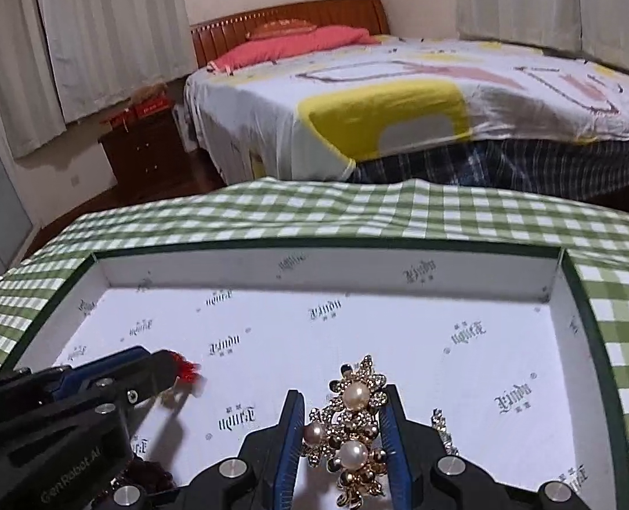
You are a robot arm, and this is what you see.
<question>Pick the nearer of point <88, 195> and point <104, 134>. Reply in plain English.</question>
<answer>Comparing point <88, 195> with point <104, 134>, the nearer to the camera is point <104, 134>.</answer>
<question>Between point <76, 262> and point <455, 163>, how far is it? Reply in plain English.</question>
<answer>The distance from point <455, 163> to point <76, 262> is 45.9 centimetres.</answer>
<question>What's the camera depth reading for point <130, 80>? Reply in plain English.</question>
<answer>Relative to the camera, point <130, 80> sits at a depth of 180.1 centimetres.</answer>
